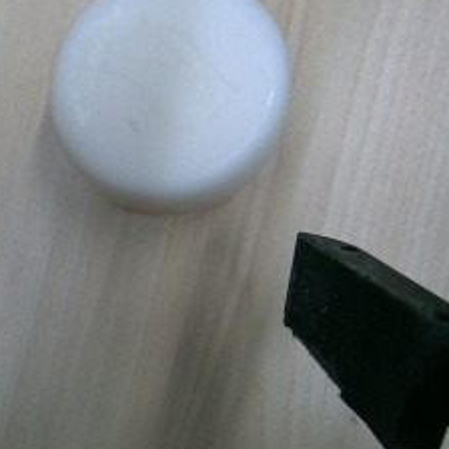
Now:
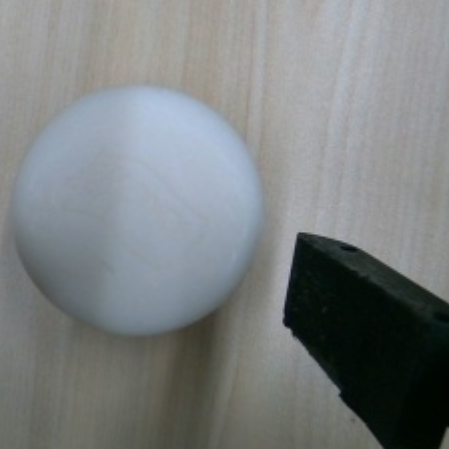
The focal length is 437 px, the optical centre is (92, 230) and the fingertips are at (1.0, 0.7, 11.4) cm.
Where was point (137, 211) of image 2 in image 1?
[170, 75]
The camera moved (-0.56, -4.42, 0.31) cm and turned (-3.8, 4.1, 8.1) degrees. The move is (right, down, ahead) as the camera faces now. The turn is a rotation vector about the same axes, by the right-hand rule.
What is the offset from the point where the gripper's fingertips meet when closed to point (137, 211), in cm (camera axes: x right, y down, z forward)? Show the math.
Match in image 1: (170, 75)
Lens distortion: small
Corrected for the turn = (170, 75) rotated by (3.8, -4.1, -8.1) degrees = (115, 36)
Shift in y = 36 - 211 = -175 px
Pixels from centre = 36 - 230 = -194 px
Depth = (focal length * move down - pixels from centre * move ahead) / shift = (437 * (-4.42) - (-194) * 0.31) / (-175) = (-1931.54 - (-60.14)) / (-175) = -1871.4 / (-175) = 10.7 cm
Right of the camera = (x - centre x) * depth / focal length = (137 - 92) * 10.7 / 437 = 1.1 cm
Down from the camera = (y - centre y) * depth / focal length = (211 - 230) * 10.7 / 437 = -0.5 cm
From the fingertips = (right, down, depth) - fingertips = (1.1, -0.5, 10.7) - (1.0, 0.7, 11.4) = (0.1, -1.2, -0.7) cm
Between the fingers? maybe
